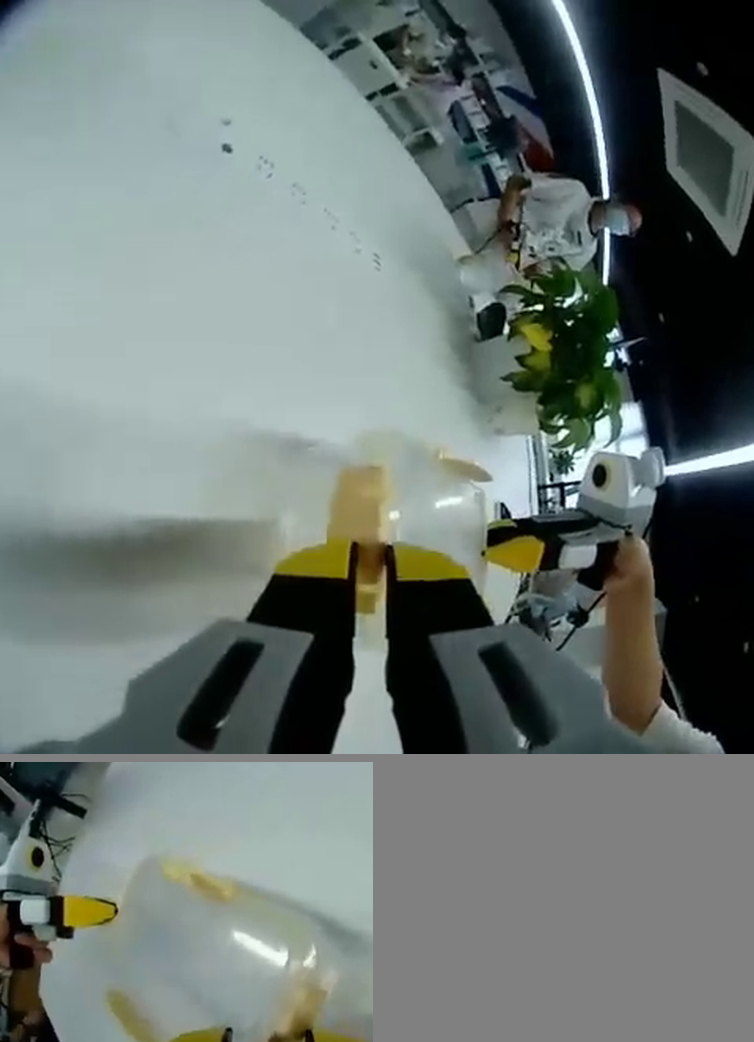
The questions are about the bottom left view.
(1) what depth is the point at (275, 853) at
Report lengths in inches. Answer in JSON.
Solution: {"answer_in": 8.8}
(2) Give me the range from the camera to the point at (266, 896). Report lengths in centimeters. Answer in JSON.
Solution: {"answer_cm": 22.0}
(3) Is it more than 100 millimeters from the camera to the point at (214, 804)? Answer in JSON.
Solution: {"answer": true}
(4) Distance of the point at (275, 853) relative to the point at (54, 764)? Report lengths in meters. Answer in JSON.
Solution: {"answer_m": 6.135}
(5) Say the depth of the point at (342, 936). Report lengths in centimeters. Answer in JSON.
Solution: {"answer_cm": 16.4}
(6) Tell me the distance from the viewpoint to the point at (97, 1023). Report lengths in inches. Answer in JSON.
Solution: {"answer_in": 15.2}
